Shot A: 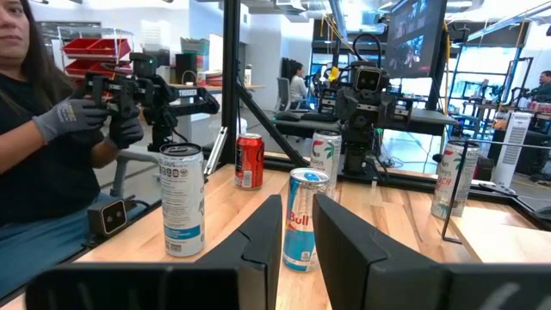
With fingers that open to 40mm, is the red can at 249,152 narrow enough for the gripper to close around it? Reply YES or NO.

NO

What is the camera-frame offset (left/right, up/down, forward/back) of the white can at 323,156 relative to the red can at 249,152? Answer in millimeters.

147mm right, 9mm down, 64mm back

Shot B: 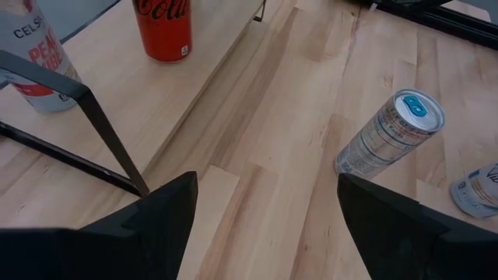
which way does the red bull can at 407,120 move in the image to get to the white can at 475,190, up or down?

down

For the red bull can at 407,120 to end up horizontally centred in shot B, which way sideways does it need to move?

left

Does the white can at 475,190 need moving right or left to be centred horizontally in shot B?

left

